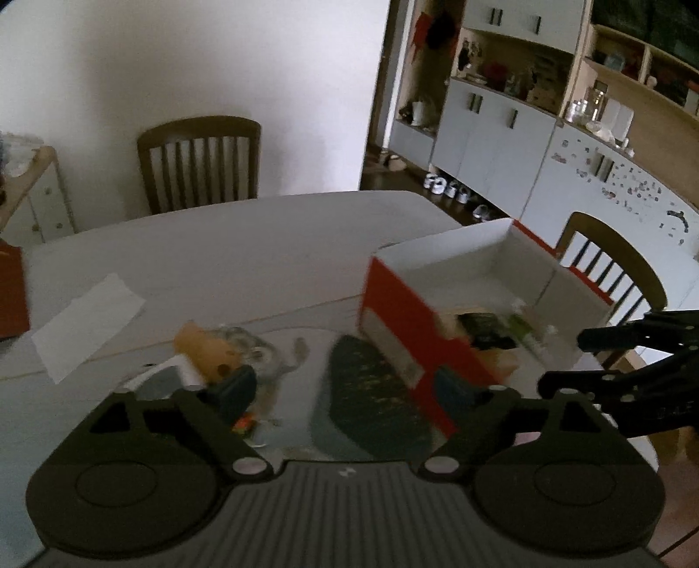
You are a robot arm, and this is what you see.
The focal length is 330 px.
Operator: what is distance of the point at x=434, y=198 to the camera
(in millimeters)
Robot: The point at x=434, y=198 sits about 2539 millimeters away.
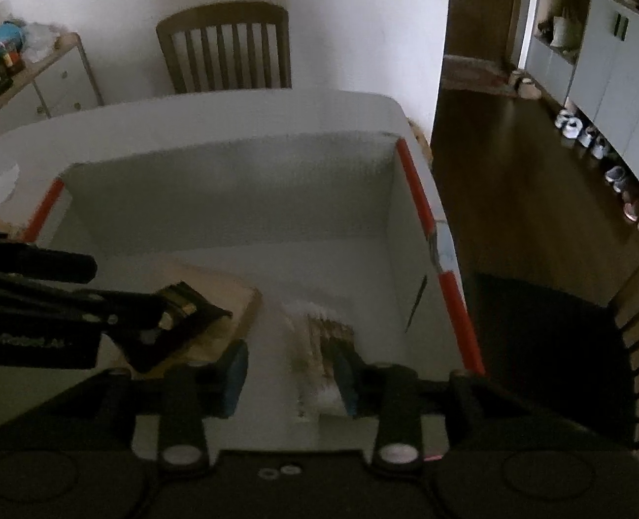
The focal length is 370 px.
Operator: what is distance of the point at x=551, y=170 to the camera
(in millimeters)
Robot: The point at x=551, y=170 sits about 1638 millimeters away.
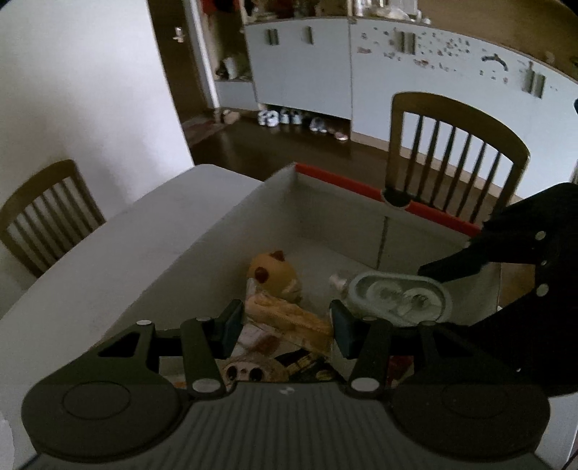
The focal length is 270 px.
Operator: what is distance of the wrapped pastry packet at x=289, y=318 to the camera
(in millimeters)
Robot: The wrapped pastry packet at x=289, y=318 sits about 142 millimeters away.
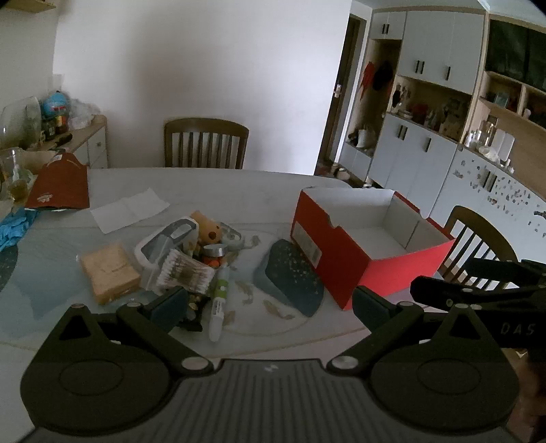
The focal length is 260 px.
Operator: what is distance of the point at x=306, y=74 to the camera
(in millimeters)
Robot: The point at x=306, y=74 sits about 1277 millimeters away.
